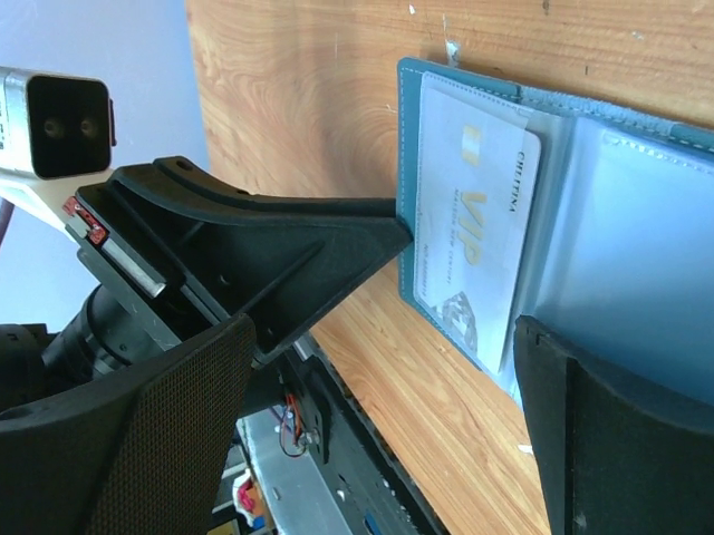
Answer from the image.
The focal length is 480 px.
In this wrist-cam shot, is the wallet at (677, 240) right of the fingers? Yes
Give the lateral move that would center the gripper on the pale VIP card at (478, 162). Report lengths in cm. 3 cm right
Depth to the pale VIP card at (478, 162), please. Report lengths in cm. 14 cm
